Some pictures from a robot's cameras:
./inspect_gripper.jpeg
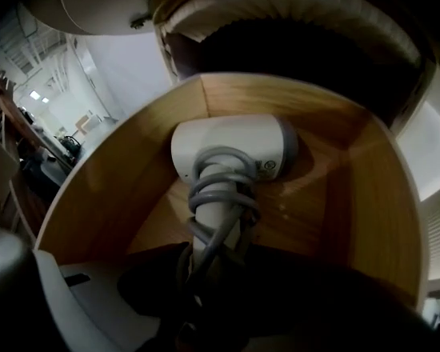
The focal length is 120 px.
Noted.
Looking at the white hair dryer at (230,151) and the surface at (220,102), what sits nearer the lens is the white hair dryer at (230,151).
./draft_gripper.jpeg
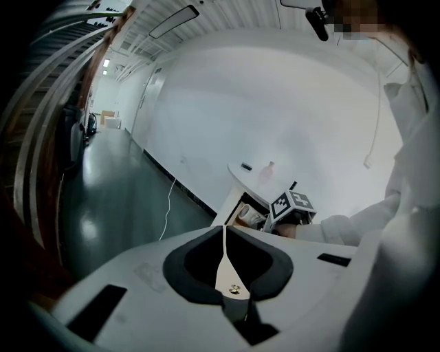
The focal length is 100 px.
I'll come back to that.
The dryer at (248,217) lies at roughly 36.8 cm from the camera.
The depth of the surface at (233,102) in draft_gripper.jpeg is 91.6 cm.
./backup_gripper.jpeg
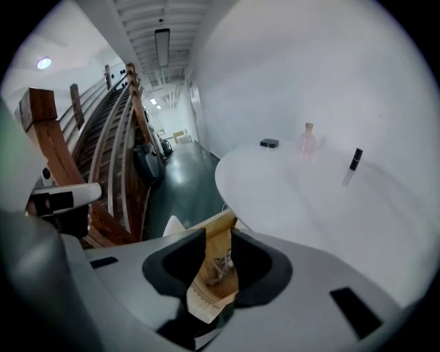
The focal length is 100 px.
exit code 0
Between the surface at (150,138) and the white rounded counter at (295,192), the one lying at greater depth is the surface at (150,138).
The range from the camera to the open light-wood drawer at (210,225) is 31.6 cm.
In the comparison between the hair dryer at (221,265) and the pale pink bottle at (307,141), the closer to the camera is the hair dryer.
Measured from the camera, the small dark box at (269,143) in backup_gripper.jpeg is 38.9 cm away.
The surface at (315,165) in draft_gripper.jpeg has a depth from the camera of 66.7 cm.
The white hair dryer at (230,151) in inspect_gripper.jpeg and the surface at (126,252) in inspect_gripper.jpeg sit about 17.2 cm from each other.
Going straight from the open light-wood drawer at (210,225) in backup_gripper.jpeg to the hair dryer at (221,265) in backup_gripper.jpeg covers 12.4 cm.
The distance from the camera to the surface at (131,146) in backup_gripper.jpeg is 119.9 cm.
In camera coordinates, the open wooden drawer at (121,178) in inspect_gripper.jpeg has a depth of 9.2 cm.
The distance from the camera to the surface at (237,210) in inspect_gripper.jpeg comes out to 9.2 cm.
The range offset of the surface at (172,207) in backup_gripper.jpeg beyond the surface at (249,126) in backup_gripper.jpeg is 30.4 cm.
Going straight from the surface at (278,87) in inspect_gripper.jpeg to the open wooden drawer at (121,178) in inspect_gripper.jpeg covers 17.8 cm.
